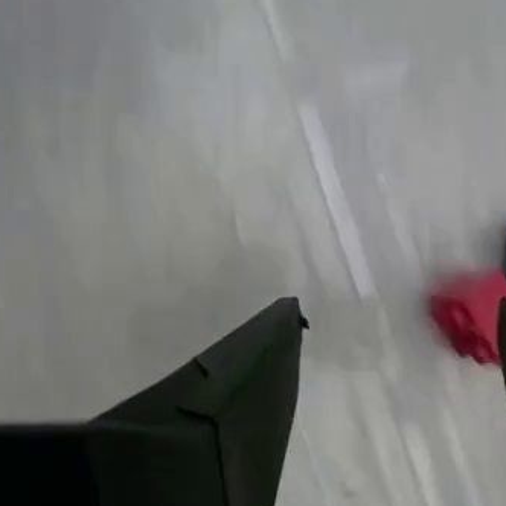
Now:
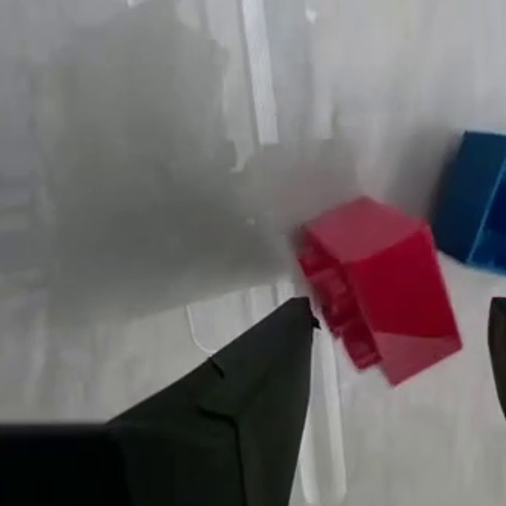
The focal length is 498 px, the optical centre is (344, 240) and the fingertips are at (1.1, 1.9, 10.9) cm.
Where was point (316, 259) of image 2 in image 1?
[442, 310]
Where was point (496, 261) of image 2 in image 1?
out of view
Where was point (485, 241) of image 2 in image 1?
out of view
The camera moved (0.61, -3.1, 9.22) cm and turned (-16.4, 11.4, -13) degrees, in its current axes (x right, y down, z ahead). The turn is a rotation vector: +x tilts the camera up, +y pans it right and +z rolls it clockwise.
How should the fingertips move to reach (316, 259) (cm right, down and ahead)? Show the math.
Same point in image 1: (442, 310)
Lens distortion: small
With the camera's turn undone = (442, 310) rotated by (16.4, -11.4, 13) degrees = (340, 176)
Shift in y = 176 - 259 = -83 px
Pixels from centre = 176 - 240 = -64 px
Depth = (focal length * move down - pixels from centre * move ahead) / shift = (498 * (-3.1) - (-64) * 9.22) / (-83) = (-1543.8 - (-590.08)) / (-83) = -953.72 / (-83) = 11.5 cm
Right of the camera = (x - centre x) * depth / focal length = (316 - 344) * 11.5 / 498 = -0.6 cm
Down from the camera = (y - centre y) * depth / focal length = (259 - 240) * 11.5 / 498 = 0.4 cm
From the fingertips = (right, down, depth) - fingertips = (-0.6, 0.4, 11.5) - (1.1, 1.9, 10.9) = (-1.7, -1.5, 0.6) cm
If I closed now, would that point be between the fingertips? maybe
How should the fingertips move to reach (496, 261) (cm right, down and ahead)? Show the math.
Same point in image 1: out of view, so can't triangulate
Depth: about 12.4 cm
Right of the camera = (x - centre x) * depth / focal length = (496 - 344) * 12.4 / 498 = 3.8 cm
Down from the camera = (y - centre y) * depth / focal length = (261 - 240) * 12.4 / 498 = 0.5 cm
From the fingertips = (right, down, depth) - fingertips = (3.8, 0.5, 12.4) - (1.1, 1.9, 10.9) = (2.7, -1.4, 1.5) cm
If I closed now, would that point be between the fingertips? no
